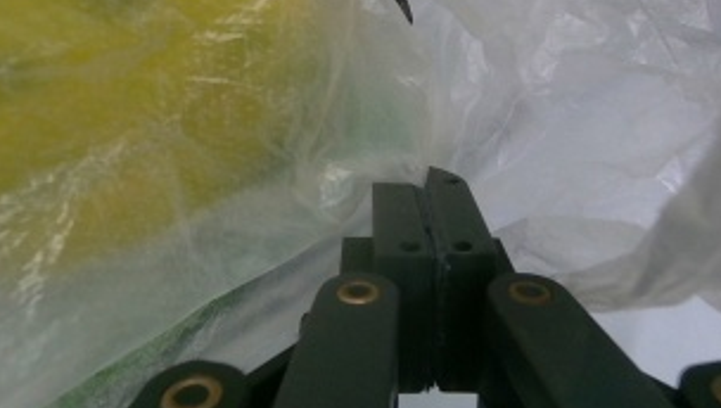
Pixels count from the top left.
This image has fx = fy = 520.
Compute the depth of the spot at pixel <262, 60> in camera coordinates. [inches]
5.2 in
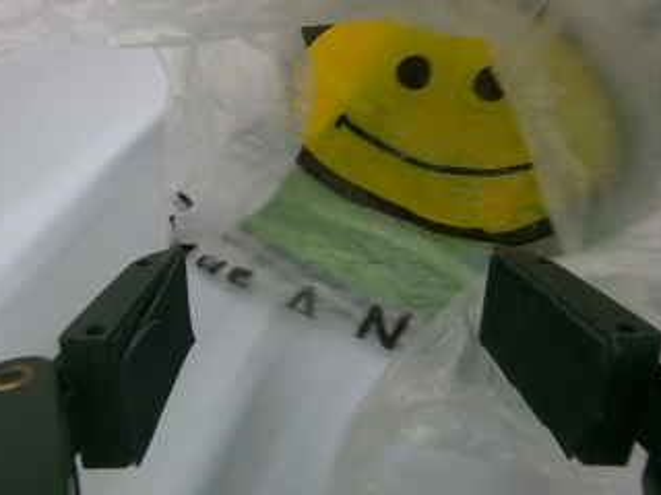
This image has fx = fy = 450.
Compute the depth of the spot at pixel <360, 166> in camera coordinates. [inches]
6.4 in
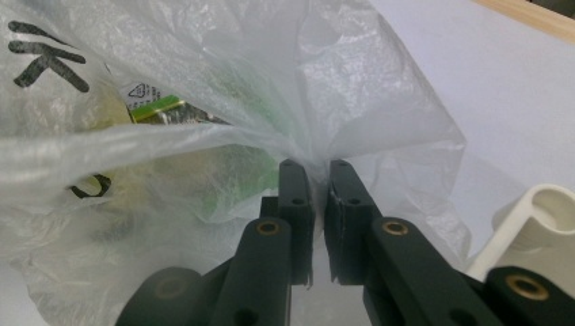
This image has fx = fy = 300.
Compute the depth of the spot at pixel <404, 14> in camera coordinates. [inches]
11.4 in
